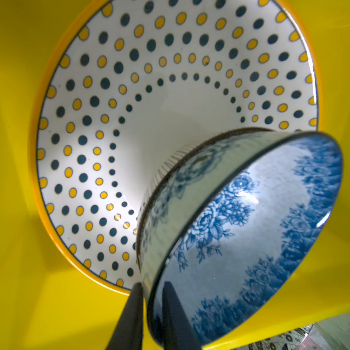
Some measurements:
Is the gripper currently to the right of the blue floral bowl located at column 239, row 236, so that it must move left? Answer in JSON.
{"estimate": false}
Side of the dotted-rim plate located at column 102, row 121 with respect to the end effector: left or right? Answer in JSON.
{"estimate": "left"}
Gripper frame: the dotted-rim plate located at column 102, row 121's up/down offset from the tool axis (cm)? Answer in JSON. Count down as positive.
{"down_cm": -6.2}
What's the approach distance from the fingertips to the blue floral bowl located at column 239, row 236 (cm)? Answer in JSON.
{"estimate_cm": 5.1}
